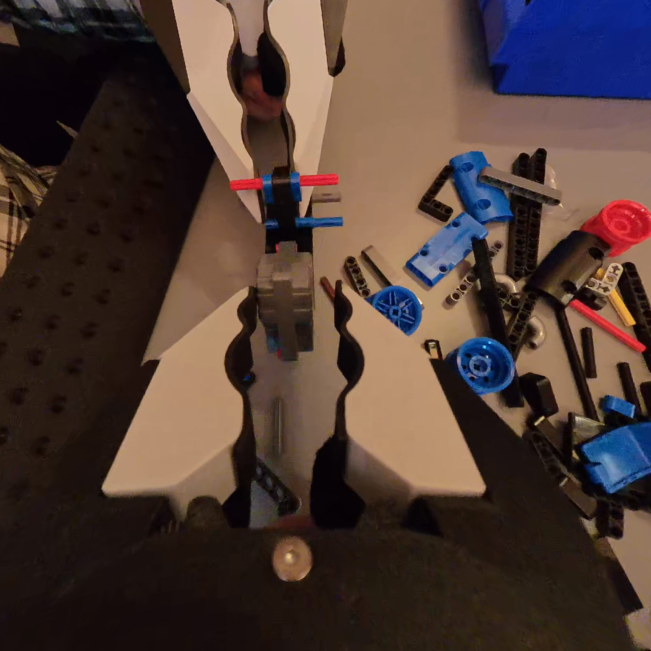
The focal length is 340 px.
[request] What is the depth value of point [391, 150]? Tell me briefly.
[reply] Measured from the camera, point [391, 150] is 264 mm away.
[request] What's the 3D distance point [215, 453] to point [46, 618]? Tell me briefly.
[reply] From point [215, 453] to point [46, 618] it is 31 mm.
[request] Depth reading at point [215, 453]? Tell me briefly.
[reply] Point [215, 453] has a depth from the camera of 66 mm.
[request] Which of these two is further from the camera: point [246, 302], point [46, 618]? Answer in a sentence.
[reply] Depth comparison of point [246, 302] and point [46, 618]: the farther is point [246, 302].
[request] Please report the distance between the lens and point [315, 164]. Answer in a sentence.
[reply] In this image, the depth of point [315, 164] is roughly 166 mm.
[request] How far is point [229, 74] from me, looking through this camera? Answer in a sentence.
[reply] The distance from the camera to point [229, 74] comes out to 151 mm.
